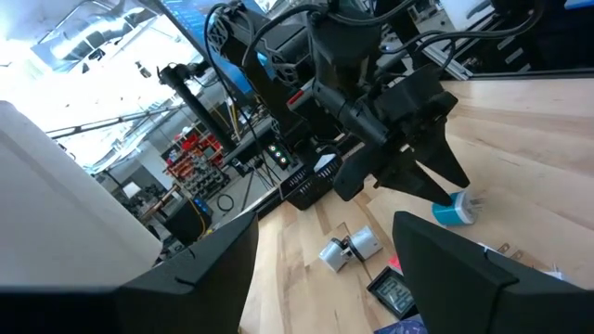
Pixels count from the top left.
Q: How far away does the point at <311, 273> sit from the point where this was shot?
A: 17.3 inches
Q: Distance of the point at <525, 318> from the lens?
A: 2.0 inches
Q: Nearer to camera: the point at <184, 231>, or the point at <339, 299>?
A: the point at <339, 299>
